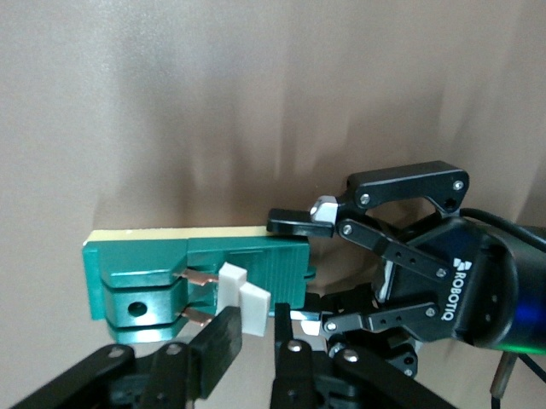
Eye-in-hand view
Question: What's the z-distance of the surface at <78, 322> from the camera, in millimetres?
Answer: 199 mm

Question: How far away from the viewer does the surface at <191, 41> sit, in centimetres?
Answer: 16.3 cm

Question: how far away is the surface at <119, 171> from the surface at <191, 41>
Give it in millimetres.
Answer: 77 mm

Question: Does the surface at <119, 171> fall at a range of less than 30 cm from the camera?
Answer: yes

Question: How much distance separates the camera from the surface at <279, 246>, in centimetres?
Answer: 17.8 cm

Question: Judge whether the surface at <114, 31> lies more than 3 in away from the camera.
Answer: yes

